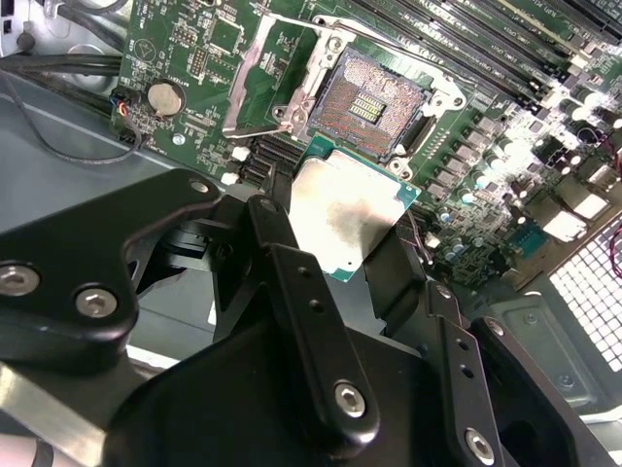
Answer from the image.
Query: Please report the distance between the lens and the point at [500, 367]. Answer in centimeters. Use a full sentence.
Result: The camera sees the point at [500, 367] at a depth of 11cm.
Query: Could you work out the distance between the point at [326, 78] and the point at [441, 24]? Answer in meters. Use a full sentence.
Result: Measured in 3D, the distance from the point at [326, 78] to the point at [441, 24] is 0.07m.
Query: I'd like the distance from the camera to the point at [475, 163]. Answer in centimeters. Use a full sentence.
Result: The point at [475, 163] is at a depth of 26cm.
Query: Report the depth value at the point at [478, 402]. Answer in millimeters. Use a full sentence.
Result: The distance between the lens and the point at [478, 402] is 80mm.
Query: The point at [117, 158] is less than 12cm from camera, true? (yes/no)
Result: No
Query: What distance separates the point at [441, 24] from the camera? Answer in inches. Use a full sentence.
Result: Measured from the camera, the point at [441, 24] is 8in away.
